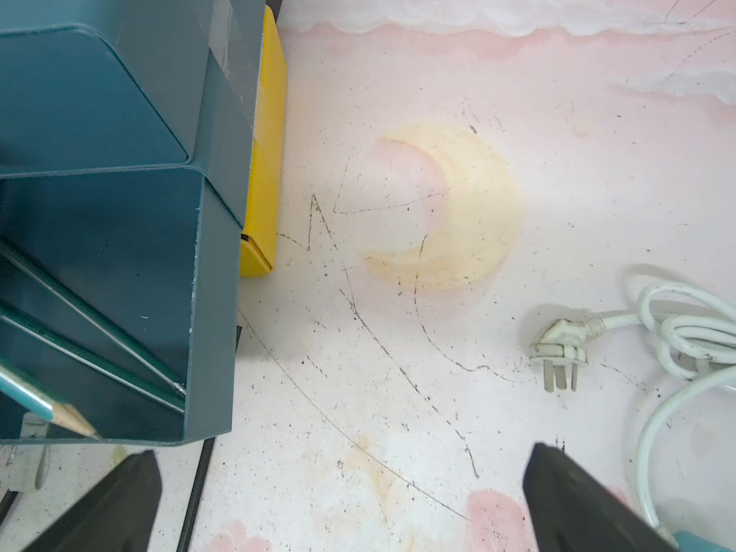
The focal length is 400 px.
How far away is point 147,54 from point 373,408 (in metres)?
0.24

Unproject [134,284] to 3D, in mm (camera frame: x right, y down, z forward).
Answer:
(-149, 5, 242)

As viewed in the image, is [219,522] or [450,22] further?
[450,22]

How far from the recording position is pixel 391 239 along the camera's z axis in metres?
0.33

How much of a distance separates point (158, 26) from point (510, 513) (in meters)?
0.32

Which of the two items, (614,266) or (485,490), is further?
(614,266)

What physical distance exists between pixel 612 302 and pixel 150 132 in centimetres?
32.1

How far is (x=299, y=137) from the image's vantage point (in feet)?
1.21

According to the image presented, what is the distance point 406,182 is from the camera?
34.9 centimetres

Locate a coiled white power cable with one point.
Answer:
(733, 348)

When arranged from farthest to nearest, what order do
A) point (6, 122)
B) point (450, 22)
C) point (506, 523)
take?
point (450, 22) > point (506, 523) > point (6, 122)

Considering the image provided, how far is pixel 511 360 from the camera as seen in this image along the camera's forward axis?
0.987 ft

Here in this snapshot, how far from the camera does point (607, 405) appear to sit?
0.953 feet

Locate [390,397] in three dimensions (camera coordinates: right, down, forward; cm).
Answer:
(1.5, 8.0, 29.6)

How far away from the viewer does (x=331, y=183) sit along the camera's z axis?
0.35m

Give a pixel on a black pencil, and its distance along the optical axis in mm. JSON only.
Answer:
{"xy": [194, 501], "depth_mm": 276}

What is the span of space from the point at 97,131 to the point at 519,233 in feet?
0.97

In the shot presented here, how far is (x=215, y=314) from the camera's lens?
0.650 ft

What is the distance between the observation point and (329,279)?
1.065 feet
